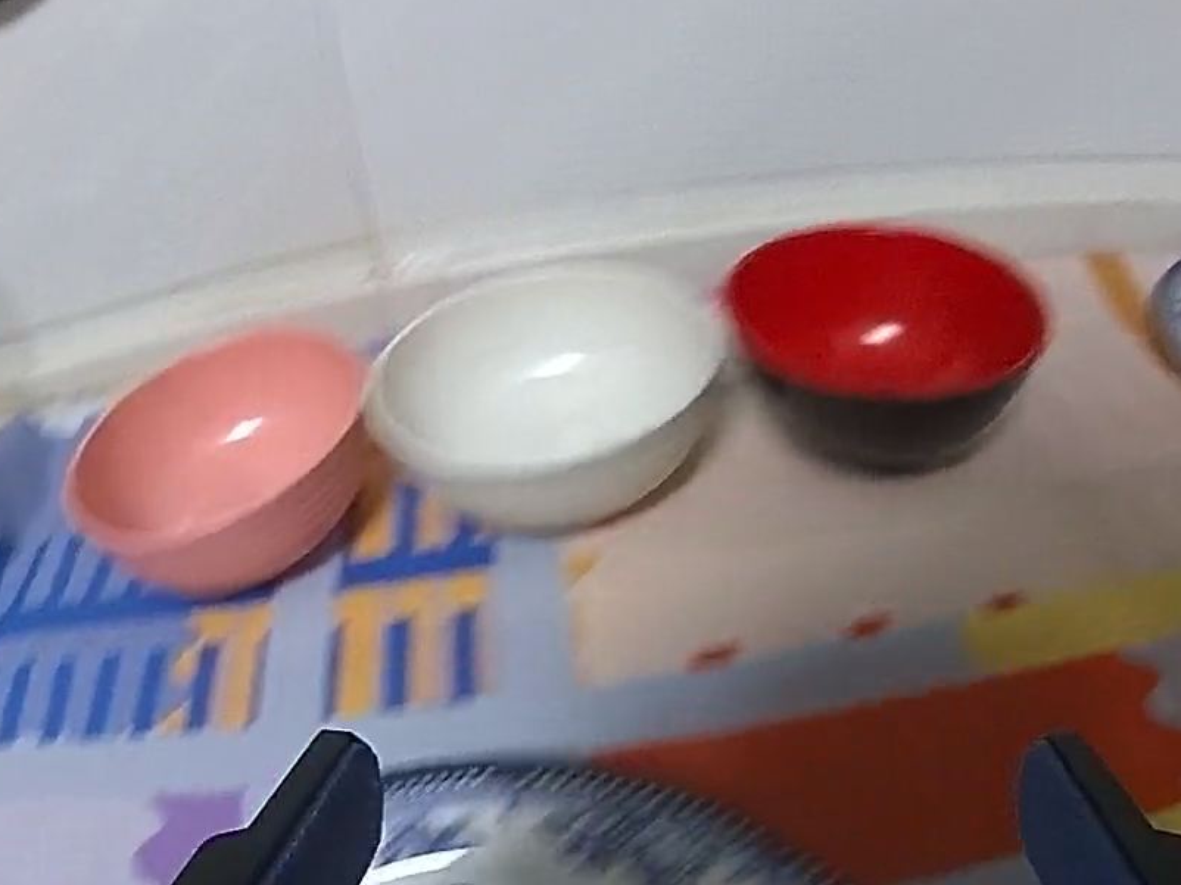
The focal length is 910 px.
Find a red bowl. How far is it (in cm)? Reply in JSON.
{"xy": [837, 309], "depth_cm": 36.1}
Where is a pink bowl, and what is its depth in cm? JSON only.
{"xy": [223, 470], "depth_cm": 34.1}
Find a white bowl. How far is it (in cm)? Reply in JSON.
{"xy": [542, 396], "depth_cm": 36.2}
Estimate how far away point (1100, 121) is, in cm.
41.7
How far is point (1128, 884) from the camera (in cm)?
7.6
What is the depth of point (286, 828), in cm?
8.4
